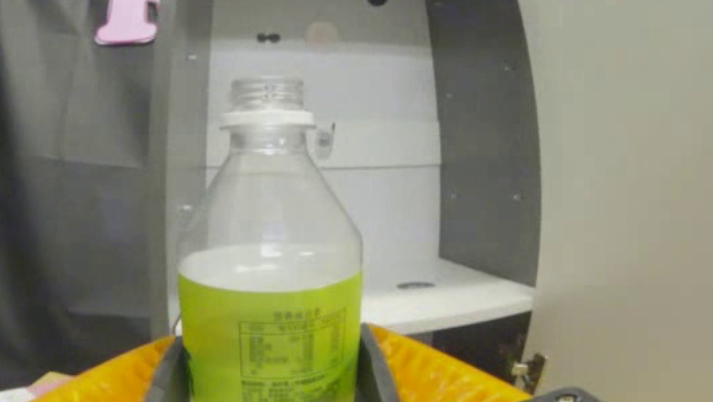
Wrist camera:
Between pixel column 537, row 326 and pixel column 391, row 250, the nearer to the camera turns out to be pixel column 537, row 326.
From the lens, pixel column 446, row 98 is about 66.5 cm away.
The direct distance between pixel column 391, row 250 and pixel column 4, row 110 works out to 96.3 cm.
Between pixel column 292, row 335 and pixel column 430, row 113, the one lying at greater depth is pixel column 430, row 113.
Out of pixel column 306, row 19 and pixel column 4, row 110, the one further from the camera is pixel column 4, row 110.
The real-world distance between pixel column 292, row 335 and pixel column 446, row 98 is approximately 61.2 cm.
